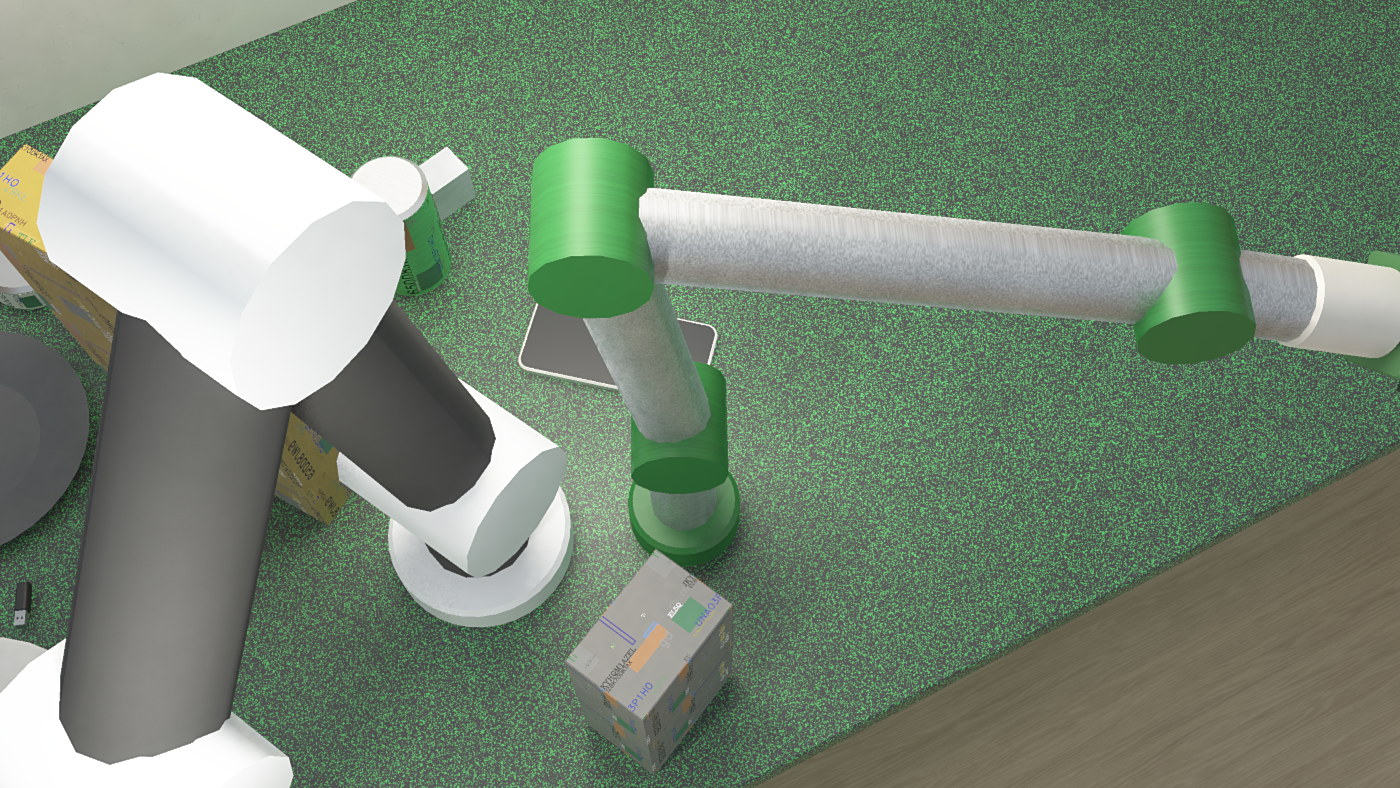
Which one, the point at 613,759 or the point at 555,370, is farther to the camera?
the point at 555,370

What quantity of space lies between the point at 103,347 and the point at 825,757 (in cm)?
105.7

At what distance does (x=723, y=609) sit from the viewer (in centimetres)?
95.4

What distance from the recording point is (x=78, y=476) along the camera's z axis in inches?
46.92

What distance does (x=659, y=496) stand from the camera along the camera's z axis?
42.51 inches

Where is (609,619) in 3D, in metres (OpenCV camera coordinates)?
(-0.059, 0.148, 0.953)

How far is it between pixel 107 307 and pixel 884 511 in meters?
0.597

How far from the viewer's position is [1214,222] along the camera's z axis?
84.7cm

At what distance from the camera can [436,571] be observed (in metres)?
1.115

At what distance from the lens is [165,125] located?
625 millimetres

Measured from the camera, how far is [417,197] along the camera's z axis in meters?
1.161

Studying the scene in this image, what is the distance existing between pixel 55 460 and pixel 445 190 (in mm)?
390

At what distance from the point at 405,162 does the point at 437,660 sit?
398mm

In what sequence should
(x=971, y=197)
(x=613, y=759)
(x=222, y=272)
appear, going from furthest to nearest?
(x=971, y=197) > (x=613, y=759) > (x=222, y=272)

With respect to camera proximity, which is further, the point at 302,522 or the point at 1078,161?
the point at 1078,161

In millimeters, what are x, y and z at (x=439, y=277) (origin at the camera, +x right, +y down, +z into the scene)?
(-224, -100, 1253)

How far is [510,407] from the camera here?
1.214 meters
